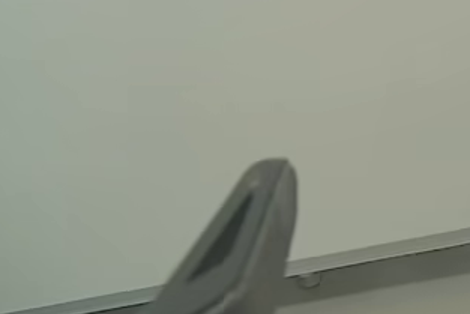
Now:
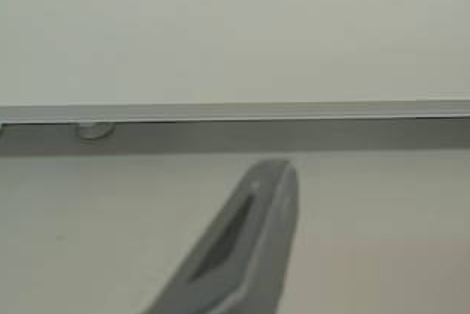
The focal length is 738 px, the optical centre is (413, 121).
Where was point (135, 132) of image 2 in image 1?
[343, 276]
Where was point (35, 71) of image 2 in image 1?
hidden
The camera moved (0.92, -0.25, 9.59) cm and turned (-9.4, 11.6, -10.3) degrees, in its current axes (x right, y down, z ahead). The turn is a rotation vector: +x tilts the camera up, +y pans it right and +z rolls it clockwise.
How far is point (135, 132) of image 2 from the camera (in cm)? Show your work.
In image 1: (343, 276)
Lens distortion: small
Without the rotation = (343, 276) rotated by (9.4, -11.6, 10.3) degrees = (174, 128)
Parallax in x = 174 - 135 = 39 px
Pixels from centre = 174 - 413 = -239 px
Depth = (focal length · move right - pixels from centre · move ahead) / parallax = (738 · 0.92 - (-239) · 9.59) / 39 = (678.96 - (-2292.01)) / 39 = 2970.97 / 39 = 76.2 cm
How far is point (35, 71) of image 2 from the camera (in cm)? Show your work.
In image 1: hidden, so can't triangulate
Estimated depth ≈ 64.5 cm
